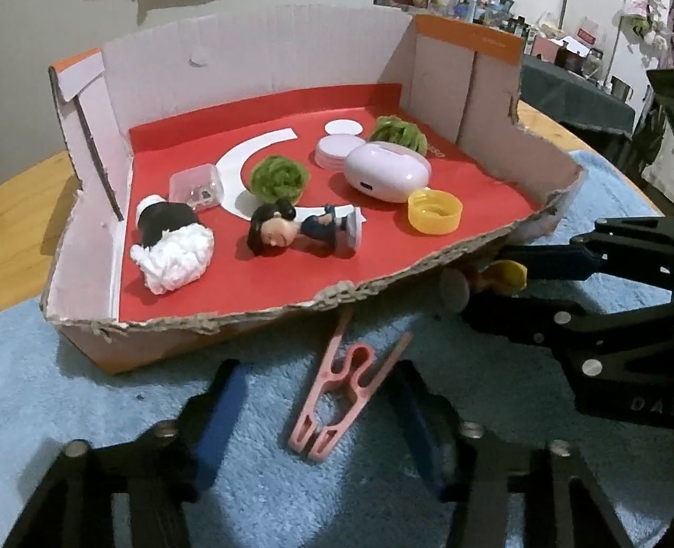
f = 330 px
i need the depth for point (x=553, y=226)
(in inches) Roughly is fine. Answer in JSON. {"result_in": 7}
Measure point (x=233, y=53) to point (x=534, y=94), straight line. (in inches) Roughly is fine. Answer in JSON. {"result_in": 37}
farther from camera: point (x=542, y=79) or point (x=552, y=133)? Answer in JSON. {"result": "point (x=542, y=79)"}
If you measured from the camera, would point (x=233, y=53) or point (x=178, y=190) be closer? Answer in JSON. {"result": "point (x=178, y=190)"}
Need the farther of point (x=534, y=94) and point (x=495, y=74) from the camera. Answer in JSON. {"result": "point (x=534, y=94)"}
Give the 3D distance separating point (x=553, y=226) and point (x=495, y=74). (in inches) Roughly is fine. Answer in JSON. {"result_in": 5}
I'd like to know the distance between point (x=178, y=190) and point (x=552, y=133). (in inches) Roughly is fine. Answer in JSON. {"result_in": 19}
